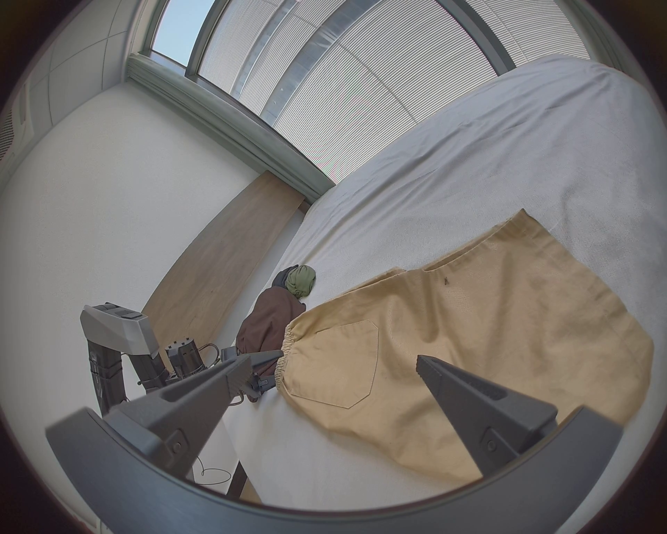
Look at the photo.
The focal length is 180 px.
lens-to-point (351, 150) distance = 111 centimetres.
point (329, 103) distance from lens = 89 centimetres.
distance from point (396, 299) to point (351, 150) = 122 centimetres.
